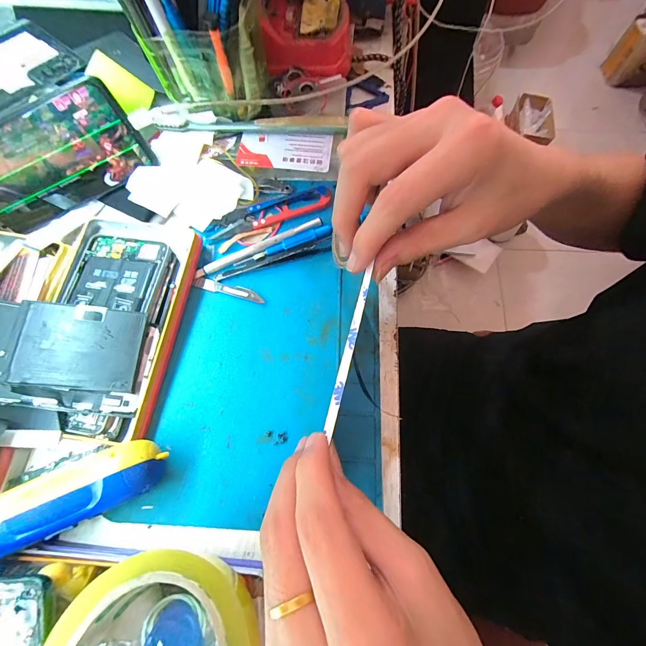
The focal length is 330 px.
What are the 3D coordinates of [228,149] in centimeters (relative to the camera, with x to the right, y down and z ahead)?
(-8.7, -16.0, 30.6)

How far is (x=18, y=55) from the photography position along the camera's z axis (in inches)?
11.75

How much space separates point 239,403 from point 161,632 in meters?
0.129

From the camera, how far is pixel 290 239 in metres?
0.289

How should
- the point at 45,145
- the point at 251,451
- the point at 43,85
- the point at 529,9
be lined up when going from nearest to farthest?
the point at 251,451 < the point at 45,145 < the point at 43,85 < the point at 529,9

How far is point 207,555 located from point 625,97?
2389 mm

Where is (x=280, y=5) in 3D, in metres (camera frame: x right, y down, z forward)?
(-0.042, -0.316, 0.329)

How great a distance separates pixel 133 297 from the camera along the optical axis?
26.4cm

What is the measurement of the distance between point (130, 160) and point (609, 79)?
221.9cm

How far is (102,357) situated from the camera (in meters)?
0.237

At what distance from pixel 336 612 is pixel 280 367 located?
166 mm

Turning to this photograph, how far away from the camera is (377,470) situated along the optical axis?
22.9 cm

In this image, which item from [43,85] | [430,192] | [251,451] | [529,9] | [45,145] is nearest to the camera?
[430,192]

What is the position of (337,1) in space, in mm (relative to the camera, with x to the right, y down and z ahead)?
(14, -316, 325)

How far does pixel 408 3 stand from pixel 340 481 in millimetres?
511

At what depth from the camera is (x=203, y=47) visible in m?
0.253

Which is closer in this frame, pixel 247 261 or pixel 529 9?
pixel 247 261

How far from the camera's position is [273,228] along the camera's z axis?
30.3 centimetres

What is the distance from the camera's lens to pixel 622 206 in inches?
12.35

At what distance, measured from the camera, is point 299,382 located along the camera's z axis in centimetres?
25.5

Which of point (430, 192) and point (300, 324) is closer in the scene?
point (430, 192)

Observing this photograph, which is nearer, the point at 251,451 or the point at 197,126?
the point at 251,451

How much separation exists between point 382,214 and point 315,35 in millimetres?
270
